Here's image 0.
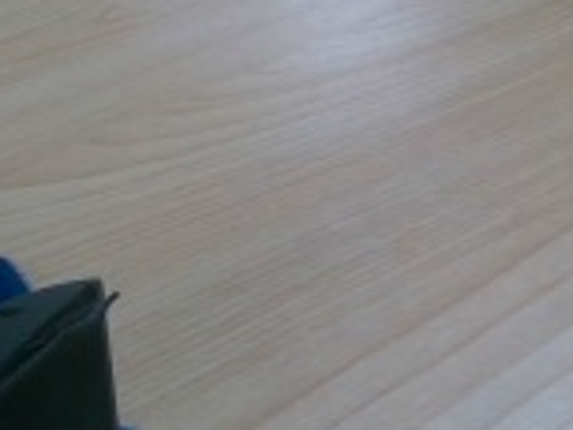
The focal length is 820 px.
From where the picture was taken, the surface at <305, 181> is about 22.4 centimetres away.
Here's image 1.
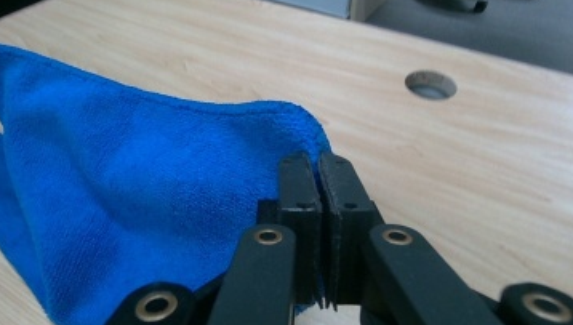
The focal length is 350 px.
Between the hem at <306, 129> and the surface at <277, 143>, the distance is 1.3 centimetres.
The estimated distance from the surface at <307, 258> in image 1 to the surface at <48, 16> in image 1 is 56.4 centimetres.
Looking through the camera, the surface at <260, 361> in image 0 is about 18.8 centimetres away.
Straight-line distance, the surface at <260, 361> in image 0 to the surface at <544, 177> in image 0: 9.4 centimetres.
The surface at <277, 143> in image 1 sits 12.8 centimetres from the camera.
